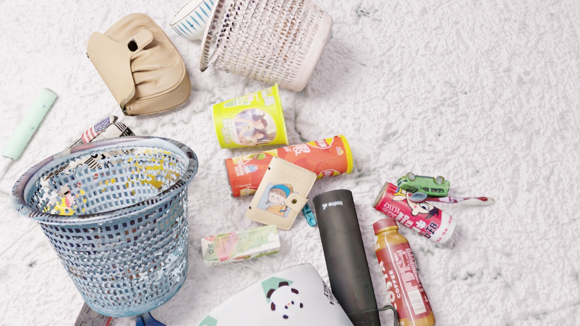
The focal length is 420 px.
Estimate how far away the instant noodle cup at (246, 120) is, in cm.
73.9
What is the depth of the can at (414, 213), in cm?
70.9
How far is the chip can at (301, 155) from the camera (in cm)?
72.3
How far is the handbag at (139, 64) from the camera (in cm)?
77.3
